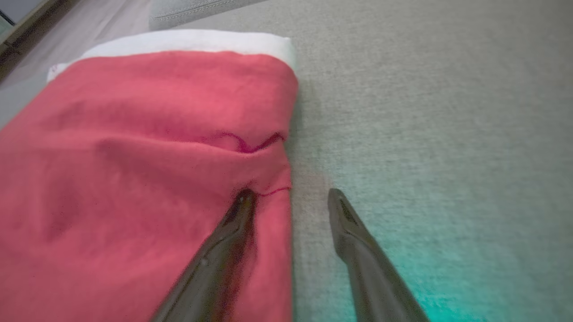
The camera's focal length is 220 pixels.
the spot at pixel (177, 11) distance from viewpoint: 15.0 in
